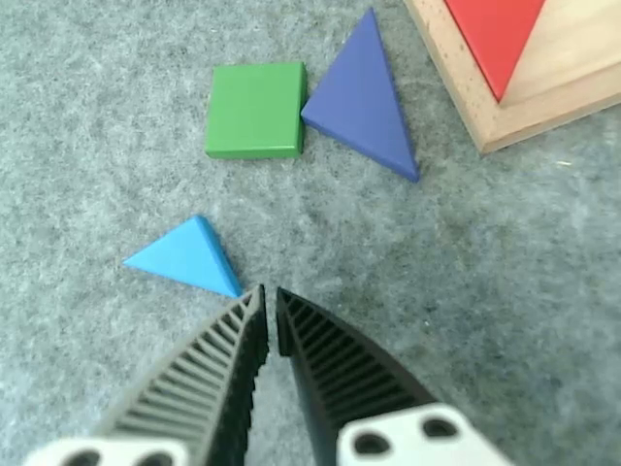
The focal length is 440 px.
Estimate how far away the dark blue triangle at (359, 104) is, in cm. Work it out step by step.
Physical span ~ 3.3 cm
Endpoints: (303, 121), (396, 94)
Span in the image = sqrt((396 - 303)**2 + (121 - 94)**2) = 97 px
Distance = focal length * physical span / span in the image = 440 * 3.3 / 97 = 15.0 cm
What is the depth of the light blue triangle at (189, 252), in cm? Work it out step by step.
Physical span ~ 2.3 cm
Endpoints: (181, 281), (201, 215)
Span in the image = sqrt((201 - 181)**2 + (281 - 215)**2) = 69 px
Distance = focal length * physical span / span in the image = 440 * 2.3 / 69 = 14.7 cm
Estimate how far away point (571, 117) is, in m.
0.142
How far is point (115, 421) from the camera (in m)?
0.080
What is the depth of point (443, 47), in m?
0.150
